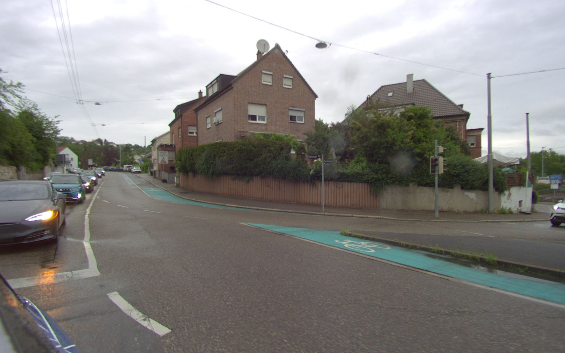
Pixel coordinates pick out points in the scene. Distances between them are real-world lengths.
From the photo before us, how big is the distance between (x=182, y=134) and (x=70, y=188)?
2359 centimetres

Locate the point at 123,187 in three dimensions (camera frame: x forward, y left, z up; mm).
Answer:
(35186, 18516, -1447)

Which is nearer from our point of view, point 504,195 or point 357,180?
point 357,180

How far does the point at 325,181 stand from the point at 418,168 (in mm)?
5682

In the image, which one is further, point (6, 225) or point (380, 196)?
point (380, 196)

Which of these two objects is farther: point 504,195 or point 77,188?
point 504,195

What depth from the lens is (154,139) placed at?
51117 millimetres

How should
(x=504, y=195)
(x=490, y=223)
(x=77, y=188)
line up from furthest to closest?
(x=504, y=195) → (x=77, y=188) → (x=490, y=223)

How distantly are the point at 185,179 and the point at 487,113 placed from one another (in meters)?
24.5

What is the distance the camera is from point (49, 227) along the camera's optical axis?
6.50 metres

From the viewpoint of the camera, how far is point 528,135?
28.7 meters

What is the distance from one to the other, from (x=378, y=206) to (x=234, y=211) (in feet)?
29.3

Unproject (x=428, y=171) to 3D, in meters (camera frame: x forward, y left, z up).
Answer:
(17.85, -9.13, 0.20)

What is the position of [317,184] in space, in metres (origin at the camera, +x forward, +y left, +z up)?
(18.97, -2.58, -0.58)

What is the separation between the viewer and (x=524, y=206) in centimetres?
2163

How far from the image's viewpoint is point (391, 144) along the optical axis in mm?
16951

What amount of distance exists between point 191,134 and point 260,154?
2184cm

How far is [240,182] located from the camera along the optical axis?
70.0 ft

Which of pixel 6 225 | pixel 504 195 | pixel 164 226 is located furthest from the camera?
pixel 504 195

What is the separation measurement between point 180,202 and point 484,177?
66.4 feet

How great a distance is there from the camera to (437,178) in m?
18.0

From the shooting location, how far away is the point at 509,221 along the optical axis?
15043mm

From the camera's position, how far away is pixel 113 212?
13803mm
